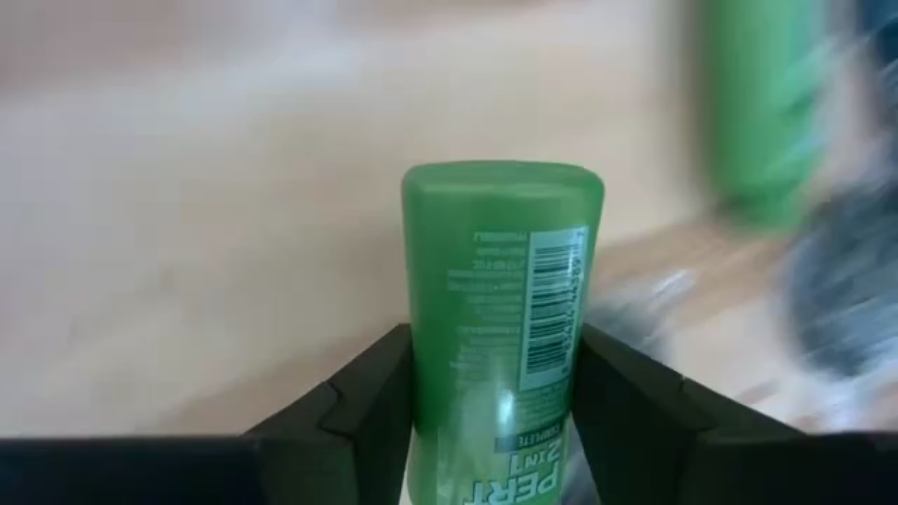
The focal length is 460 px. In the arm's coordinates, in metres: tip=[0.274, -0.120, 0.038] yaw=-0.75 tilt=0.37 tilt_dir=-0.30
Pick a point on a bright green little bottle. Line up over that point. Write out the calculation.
Bright green little bottle: pixel (500, 309)
Going straight down, the gripper lands at: (494, 336)
Error right in the image ≈ -0.010 m
Error up in the image ≈ 0.015 m
Image right, in the arm's axes = (cos(yaw), sin(yaw)) = (cos(-0.75), sin(-0.75)) = (0.732, -0.682)
Image up, in the arm's axes = (-sin(yaw), cos(yaw)) = (0.682, 0.732)
Move = error right × image right + error up × image up = -0.010 × (0.732, -0.682) + 0.015 × (0.682, 0.732) = (0.003, 0.018) m
Goal = tip + move = (0.274, -0.120) + (0.003, 0.018) = (0.277, -0.102) m
Distance to move = √(0.003² + 0.018²) = 0.018 m
Lined up to begin with (within 0.02 m)? 0.018 < 0.02, so yes
